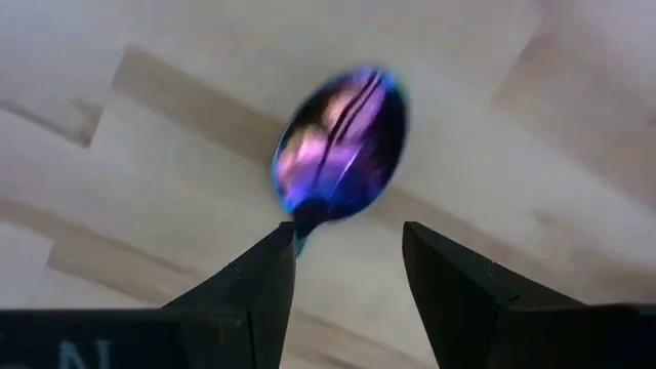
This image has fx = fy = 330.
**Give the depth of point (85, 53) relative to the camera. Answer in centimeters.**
Estimated at 11.9 cm.

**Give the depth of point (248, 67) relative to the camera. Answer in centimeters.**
Estimated at 12.4 cm.

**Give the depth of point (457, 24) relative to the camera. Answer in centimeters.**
Estimated at 12.4 cm.

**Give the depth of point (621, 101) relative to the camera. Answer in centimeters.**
Estimated at 13.6 cm.

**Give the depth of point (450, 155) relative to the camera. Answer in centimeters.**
Estimated at 13.8 cm.

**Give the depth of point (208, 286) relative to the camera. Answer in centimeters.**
Estimated at 6.3 cm.

